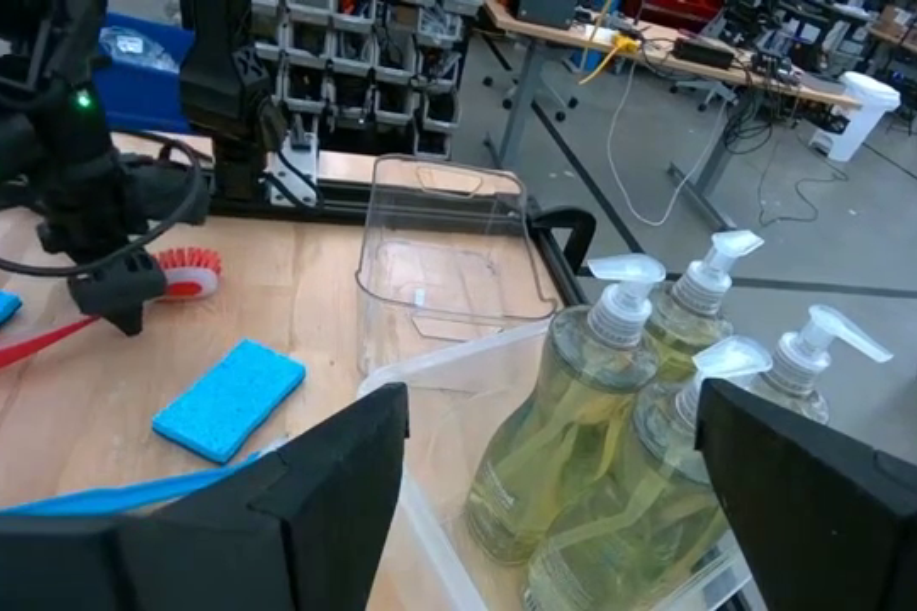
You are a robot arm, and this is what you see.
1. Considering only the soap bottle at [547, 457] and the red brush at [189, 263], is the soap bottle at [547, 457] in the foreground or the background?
The foreground
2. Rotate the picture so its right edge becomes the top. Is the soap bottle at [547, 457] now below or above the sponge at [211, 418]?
Above
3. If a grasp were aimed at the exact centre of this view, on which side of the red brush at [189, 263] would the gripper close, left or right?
Right
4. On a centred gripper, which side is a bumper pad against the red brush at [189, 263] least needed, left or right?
Right
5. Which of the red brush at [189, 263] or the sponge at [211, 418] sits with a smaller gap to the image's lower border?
The sponge
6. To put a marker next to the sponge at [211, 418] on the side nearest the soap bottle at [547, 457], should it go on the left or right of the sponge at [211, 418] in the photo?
Right
